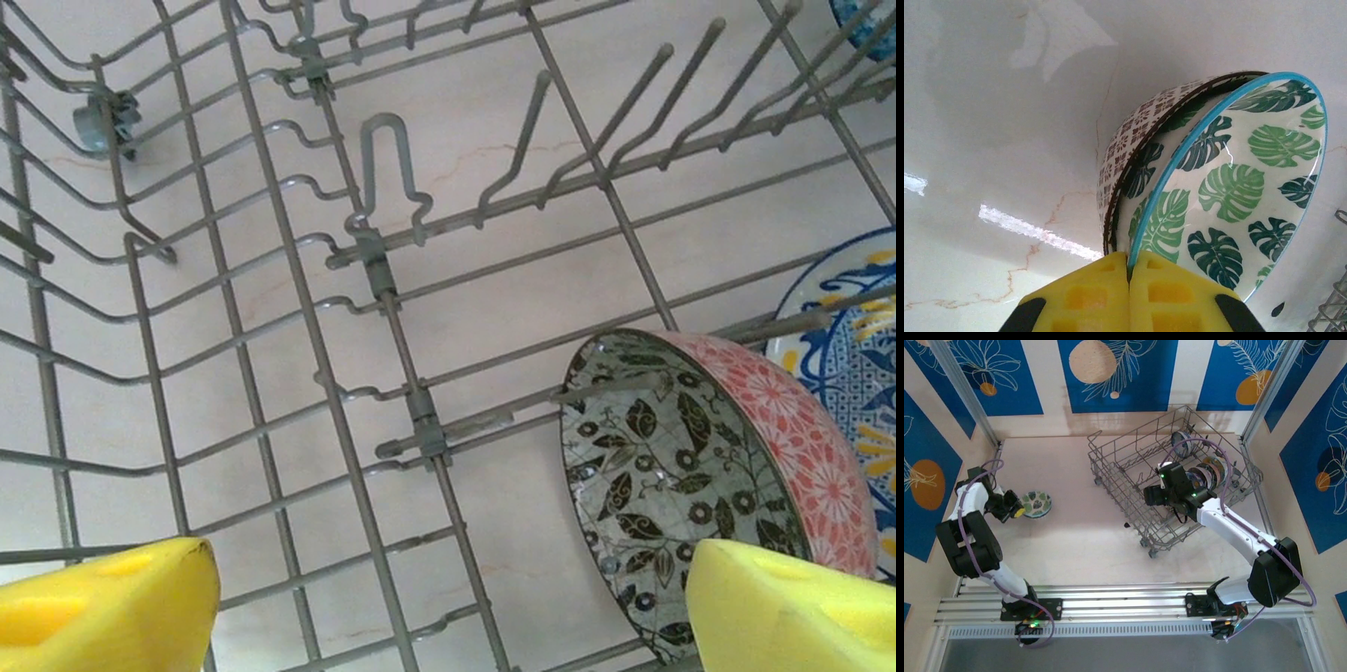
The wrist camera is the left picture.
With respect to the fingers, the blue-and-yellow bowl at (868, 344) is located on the right.
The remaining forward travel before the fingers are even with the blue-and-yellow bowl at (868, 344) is 5 in.
